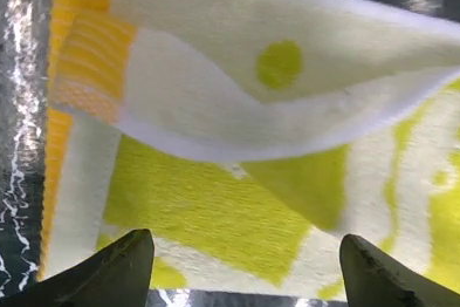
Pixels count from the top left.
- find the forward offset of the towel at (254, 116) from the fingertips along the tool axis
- 1.1 in.
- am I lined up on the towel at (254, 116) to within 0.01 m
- No.
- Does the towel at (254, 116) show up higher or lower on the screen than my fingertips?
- Higher.
